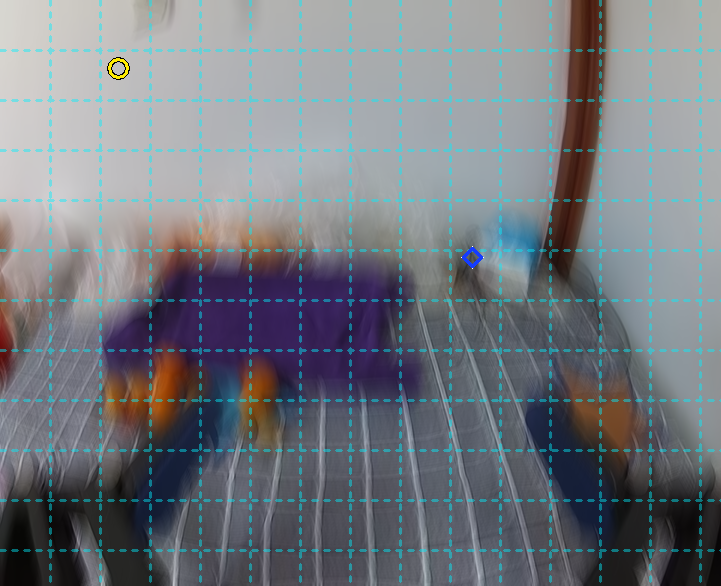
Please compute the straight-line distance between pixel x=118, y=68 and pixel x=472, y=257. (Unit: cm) 79.8
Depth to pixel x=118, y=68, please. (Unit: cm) 47.8
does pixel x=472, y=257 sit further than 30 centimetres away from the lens yes
